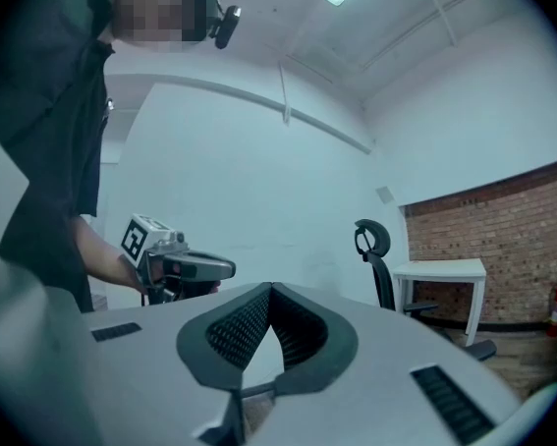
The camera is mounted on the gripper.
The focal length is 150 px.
Quick check: how far is the spot at pixel (263,87) from the spot at pixel (368,148)? Give it in cm.
=> About 140.0 cm
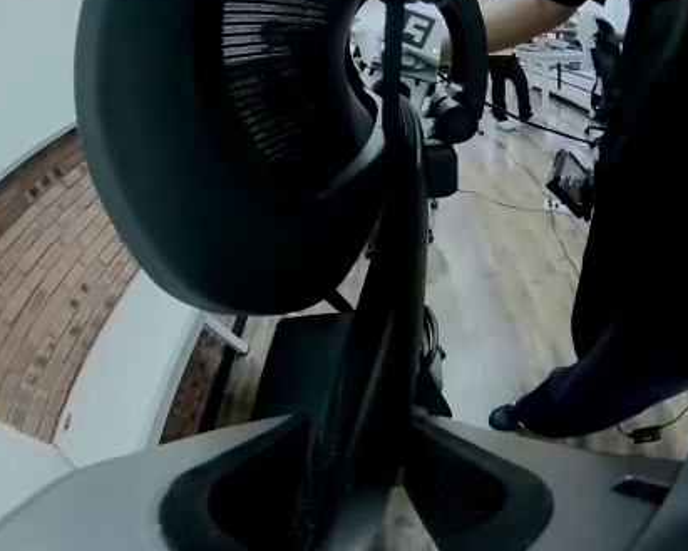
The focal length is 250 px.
Quick check: how far is the spot at pixel (466,364) from the spot at pixel (133,307)? Give it in cm.
=> About 132.8 cm
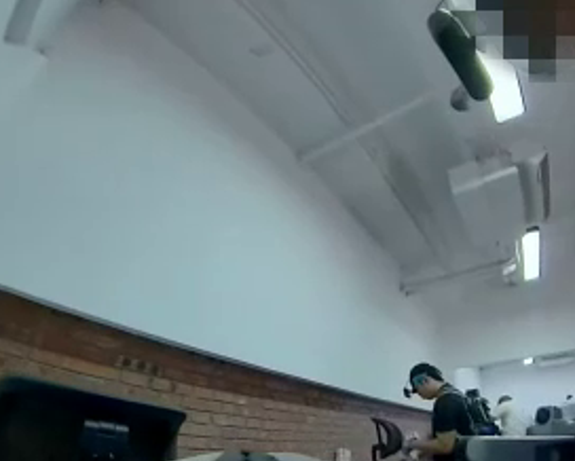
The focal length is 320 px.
Quick check: how far is the spot at pixel (470,250) from the spot at pixel (311,278)? Give it in cm.
=> About 270.2 cm
